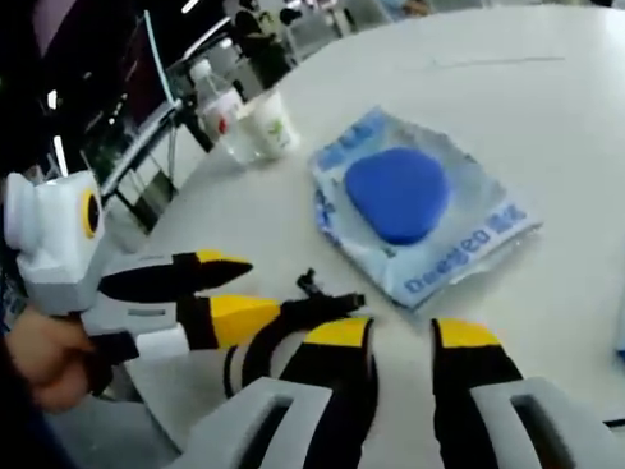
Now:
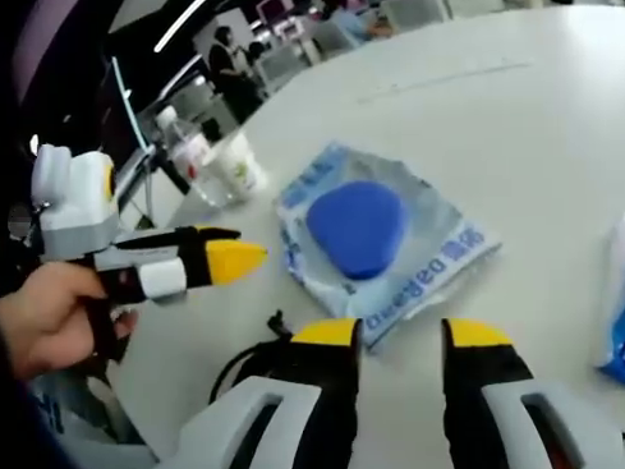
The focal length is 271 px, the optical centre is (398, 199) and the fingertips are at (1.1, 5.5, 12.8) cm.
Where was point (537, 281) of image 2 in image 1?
[572, 262]
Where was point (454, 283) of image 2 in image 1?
[497, 254]
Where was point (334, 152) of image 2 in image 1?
[375, 118]
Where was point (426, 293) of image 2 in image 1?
[471, 261]
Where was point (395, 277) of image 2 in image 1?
[438, 245]
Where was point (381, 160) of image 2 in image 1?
[425, 130]
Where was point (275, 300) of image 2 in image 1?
[308, 257]
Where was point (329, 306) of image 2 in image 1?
[366, 268]
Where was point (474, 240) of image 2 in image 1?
[517, 216]
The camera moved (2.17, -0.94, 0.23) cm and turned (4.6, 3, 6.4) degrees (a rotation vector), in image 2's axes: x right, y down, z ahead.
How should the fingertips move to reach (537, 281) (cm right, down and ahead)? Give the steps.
In image 1: (572, 262)
Lens distortion: too large to triangulate
Depth ≈ 13.9 cm
Right of the camera ≈ 8.2 cm
Down from the camera ≈ 4.8 cm
From the fingertips = (right, down, depth) − fingertips = (8.2, 4.8, 13.9) − (1.1, 5.5, 12.8) = (7.1, -0.7, 1.1) cm
Is that point where the fingertips would close? no
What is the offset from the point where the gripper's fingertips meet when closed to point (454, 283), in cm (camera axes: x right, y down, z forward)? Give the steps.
In image 1: (497, 254)
Lens distortion: too large to triangulate
Depth ≈ 14.1 cm
Right of the camera ≈ 3.1 cm
Down from the camera ≈ 4.5 cm
From the fingertips = (right, down, depth) − fingertips = (3.1, 4.5, 14.1) − (1.1, 5.5, 12.8) = (2.0, -1.0, 1.3) cm
Is that point where the fingertips would close? maybe
